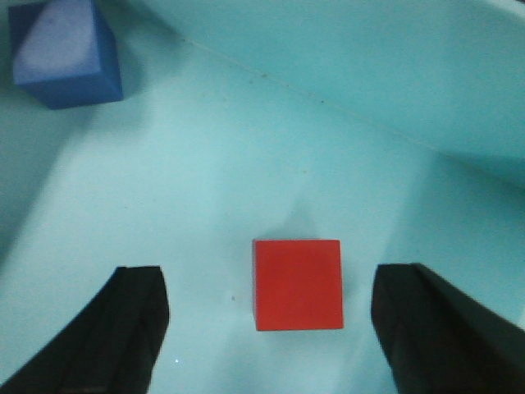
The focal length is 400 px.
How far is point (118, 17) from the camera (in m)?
0.214
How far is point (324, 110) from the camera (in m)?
0.219
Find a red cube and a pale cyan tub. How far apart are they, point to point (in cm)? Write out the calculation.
Red cube: pixel (298, 286), depth ≈ 16.9 cm
Pale cyan tub: pixel (359, 123), depth ≈ 22.0 cm
Offset in the image plane ≈ 8.5 cm
Depth offset = 22.0 − 16.9 = 5.1 cm
Straight-line distance = √(offset in the image plane² + depth offset²) = √(8.5² + 5.1²) = 9.9 cm
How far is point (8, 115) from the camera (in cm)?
20.4
